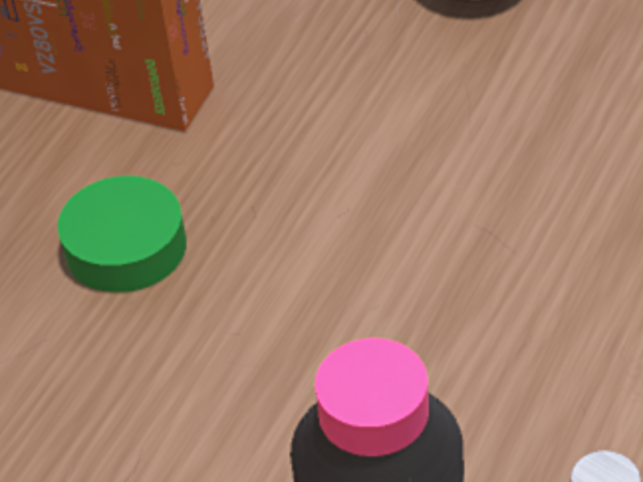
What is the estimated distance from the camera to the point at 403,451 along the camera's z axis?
17.91 inches

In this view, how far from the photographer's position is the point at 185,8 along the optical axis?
0.642 metres

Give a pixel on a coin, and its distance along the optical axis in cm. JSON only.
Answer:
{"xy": [606, 481], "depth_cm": 54.1}

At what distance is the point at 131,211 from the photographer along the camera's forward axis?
62.0cm

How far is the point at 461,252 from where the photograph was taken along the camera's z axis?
616mm

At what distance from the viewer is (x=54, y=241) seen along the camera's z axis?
0.634m

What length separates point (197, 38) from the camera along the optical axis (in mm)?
659
